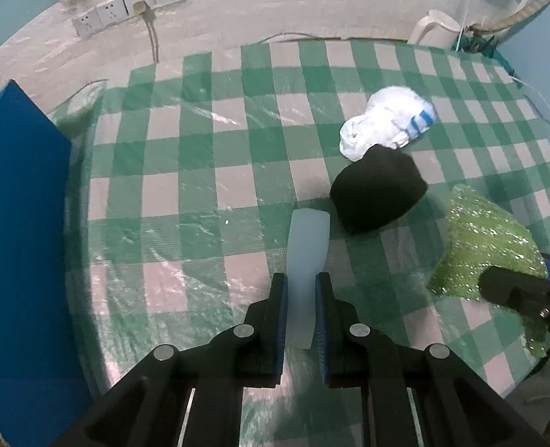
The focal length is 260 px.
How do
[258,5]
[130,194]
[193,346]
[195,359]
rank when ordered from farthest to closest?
1. [258,5]
2. [130,194]
3. [193,346]
4. [195,359]

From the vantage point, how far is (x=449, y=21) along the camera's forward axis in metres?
0.497

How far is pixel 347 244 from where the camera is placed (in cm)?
19.2

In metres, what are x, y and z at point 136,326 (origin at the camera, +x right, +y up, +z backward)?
(-0.097, -0.071, -0.154)

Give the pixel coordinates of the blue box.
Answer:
(15, 224)

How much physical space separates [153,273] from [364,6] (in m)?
0.914

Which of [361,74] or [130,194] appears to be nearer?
[130,194]

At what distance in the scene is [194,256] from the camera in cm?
17.9

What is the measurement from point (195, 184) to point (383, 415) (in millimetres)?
188

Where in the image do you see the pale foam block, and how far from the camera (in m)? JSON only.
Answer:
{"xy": [306, 262], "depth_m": 0.128}

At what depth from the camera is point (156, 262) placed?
17.2 centimetres

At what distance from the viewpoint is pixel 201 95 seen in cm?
21.5

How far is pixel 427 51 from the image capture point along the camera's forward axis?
239 millimetres

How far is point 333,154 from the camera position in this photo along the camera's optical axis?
0.214 metres

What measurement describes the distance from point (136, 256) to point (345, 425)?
191mm

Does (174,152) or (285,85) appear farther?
(285,85)

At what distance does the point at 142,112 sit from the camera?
20.4cm

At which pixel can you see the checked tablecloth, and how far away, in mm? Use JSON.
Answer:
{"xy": [198, 190], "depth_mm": 194}

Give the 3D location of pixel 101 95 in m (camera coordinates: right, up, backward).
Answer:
(-0.184, 0.129, -0.204)

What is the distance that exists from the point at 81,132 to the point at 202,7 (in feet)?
1.957
